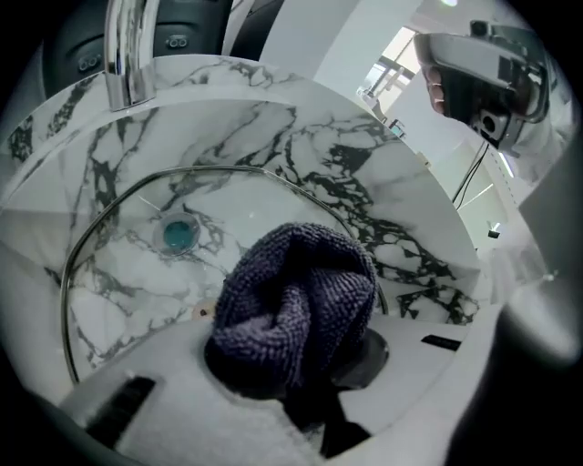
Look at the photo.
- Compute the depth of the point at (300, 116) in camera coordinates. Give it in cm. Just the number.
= 16.4
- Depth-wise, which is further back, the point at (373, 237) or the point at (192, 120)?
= point at (373, 237)
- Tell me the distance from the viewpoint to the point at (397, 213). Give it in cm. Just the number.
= 13.9
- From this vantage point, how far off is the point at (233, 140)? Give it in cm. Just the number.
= 14.2
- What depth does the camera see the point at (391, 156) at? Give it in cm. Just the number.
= 11.7
